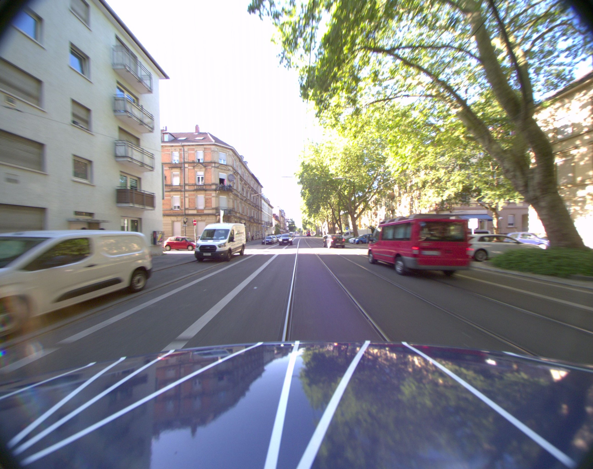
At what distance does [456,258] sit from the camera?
5948 millimetres

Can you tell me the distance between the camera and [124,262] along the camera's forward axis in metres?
5.62

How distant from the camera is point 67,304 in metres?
4.27

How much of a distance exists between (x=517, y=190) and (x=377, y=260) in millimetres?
6533

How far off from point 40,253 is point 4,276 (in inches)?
23.4

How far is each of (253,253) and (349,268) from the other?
11053 mm

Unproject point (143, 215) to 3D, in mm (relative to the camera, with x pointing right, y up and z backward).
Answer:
(-10718, 1507, -14451)

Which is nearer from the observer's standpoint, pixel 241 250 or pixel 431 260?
pixel 431 260

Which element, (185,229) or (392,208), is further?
(392,208)

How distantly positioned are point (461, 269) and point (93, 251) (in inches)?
372

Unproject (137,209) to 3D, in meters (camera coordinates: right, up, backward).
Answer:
(-9.97, 1.72, -12.96)

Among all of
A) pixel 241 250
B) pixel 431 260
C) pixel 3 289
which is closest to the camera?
pixel 3 289

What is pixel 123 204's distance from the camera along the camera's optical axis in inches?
483

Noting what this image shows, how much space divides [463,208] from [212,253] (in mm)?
35193

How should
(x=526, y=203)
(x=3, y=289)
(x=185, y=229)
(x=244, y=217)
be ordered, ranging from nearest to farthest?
(x=3, y=289) < (x=526, y=203) < (x=185, y=229) < (x=244, y=217)

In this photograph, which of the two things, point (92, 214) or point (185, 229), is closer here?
point (92, 214)

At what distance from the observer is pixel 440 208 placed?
91.3 feet

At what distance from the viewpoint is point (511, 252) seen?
9333mm

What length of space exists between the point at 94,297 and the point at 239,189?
113 ft

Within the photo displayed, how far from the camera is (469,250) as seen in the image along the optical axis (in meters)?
5.92

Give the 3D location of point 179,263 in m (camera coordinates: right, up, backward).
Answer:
(-7.11, -1.59, -12.46)

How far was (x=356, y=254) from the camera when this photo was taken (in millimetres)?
16267

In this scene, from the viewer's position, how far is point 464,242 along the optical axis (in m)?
6.18
